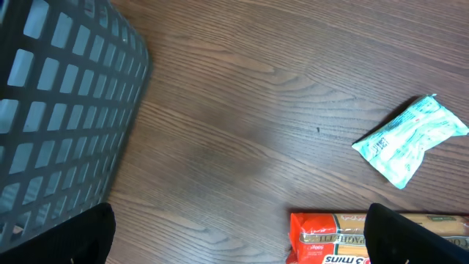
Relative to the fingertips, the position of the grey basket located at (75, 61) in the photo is higher.
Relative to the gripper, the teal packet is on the right.
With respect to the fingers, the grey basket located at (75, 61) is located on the left.
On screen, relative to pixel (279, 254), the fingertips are higher.
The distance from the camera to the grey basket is 21.8 centimeters.
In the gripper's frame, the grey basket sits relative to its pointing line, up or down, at 3.5 centimeters up.
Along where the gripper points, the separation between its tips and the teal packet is 22.2 centimeters.
